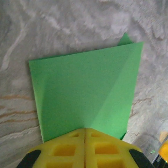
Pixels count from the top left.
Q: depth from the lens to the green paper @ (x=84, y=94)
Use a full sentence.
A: The range from the camera to the green paper @ (x=84, y=94) is 85 millimeters.
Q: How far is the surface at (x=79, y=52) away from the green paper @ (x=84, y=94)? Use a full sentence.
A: A string stretched from the surface at (x=79, y=52) to the green paper @ (x=84, y=94) would measure 26 millimeters.
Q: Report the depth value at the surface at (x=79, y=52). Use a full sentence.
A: The distance between the lens and the surface at (x=79, y=52) is 75 millimeters.
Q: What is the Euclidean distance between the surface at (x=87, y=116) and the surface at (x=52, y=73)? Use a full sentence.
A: Going straight from the surface at (x=87, y=116) to the surface at (x=52, y=73) covers 42 millimeters.
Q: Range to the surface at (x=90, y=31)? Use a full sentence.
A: By my estimate, the surface at (x=90, y=31) is 80 millimeters from the camera.
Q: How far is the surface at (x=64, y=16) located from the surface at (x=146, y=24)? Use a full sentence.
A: As the crow flies, the surface at (x=64, y=16) to the surface at (x=146, y=24) is 92 millimeters.
